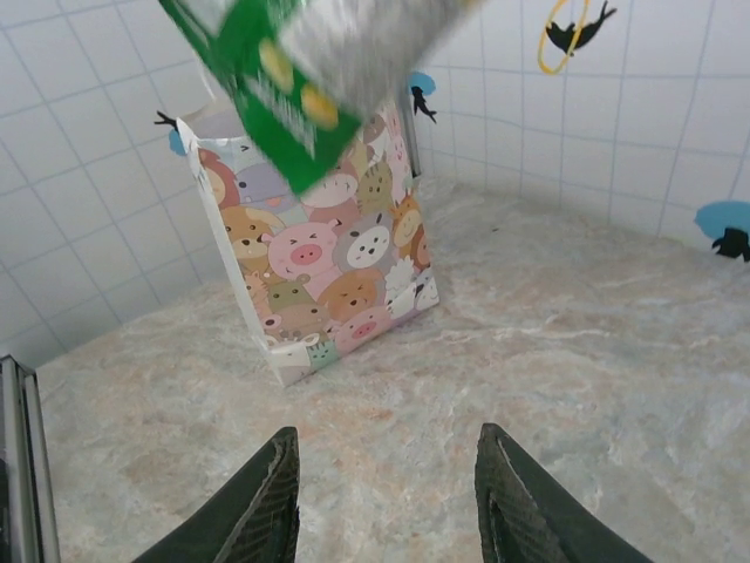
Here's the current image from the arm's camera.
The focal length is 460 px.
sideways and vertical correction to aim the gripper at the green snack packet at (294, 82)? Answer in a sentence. Shift 39 mm left and 64 mm up.
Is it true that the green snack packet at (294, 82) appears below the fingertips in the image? No.
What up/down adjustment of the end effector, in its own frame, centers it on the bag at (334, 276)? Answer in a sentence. It's 116 mm down.
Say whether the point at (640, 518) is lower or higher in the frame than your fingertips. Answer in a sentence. The point at (640, 518) is lower in the frame.
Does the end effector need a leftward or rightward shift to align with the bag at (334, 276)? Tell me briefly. My answer: left.
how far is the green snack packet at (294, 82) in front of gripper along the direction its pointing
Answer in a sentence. It's 134 mm.
